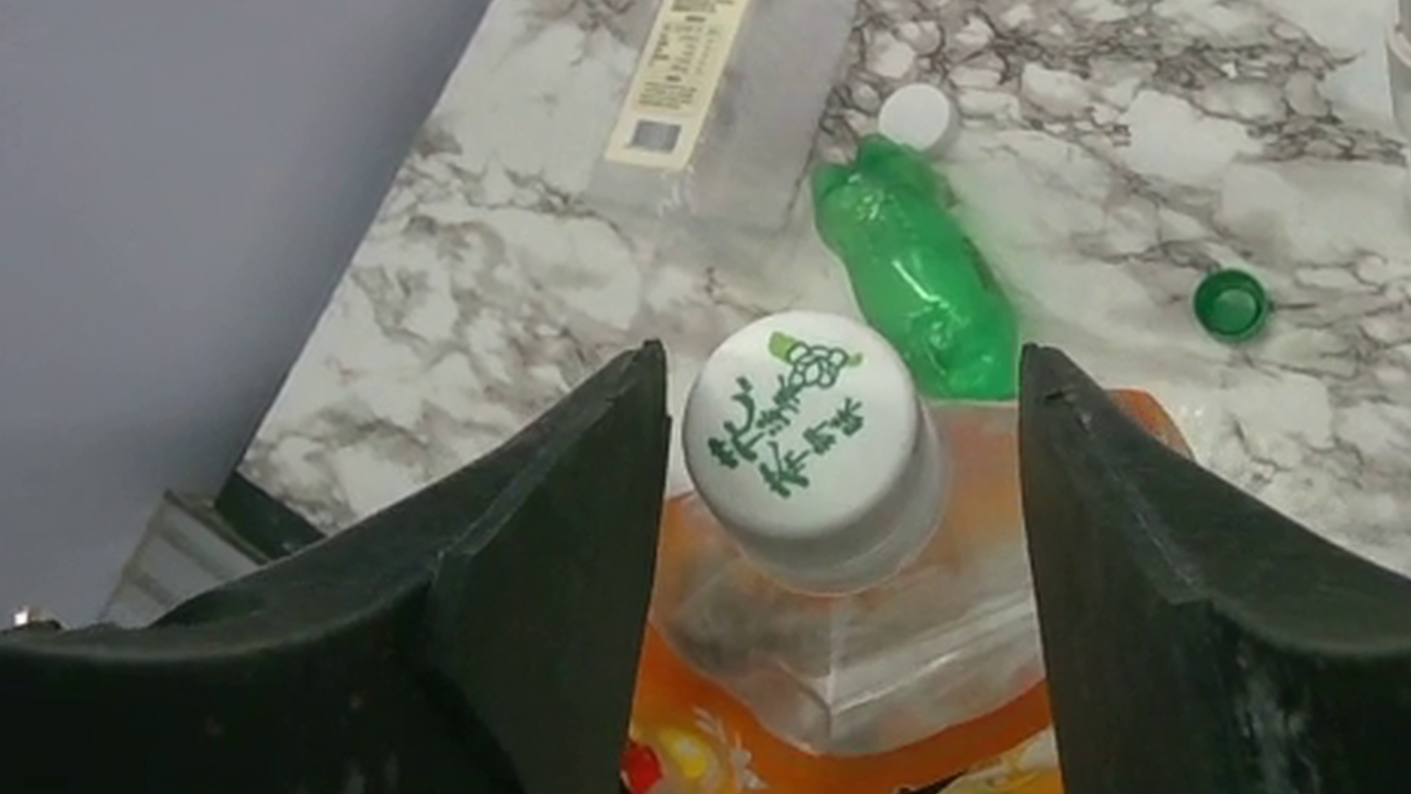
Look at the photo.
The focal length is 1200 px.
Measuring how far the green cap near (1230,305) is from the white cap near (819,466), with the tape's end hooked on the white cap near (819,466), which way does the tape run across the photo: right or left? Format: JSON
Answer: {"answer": "right"}
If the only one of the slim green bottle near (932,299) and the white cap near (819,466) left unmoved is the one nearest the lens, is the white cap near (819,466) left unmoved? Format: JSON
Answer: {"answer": "yes"}
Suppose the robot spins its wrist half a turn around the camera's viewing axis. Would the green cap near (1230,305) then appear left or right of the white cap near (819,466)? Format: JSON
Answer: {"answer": "left"}
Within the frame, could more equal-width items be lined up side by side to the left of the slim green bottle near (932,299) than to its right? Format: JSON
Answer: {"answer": "yes"}
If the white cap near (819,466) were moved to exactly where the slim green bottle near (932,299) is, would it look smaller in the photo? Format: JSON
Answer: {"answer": "yes"}
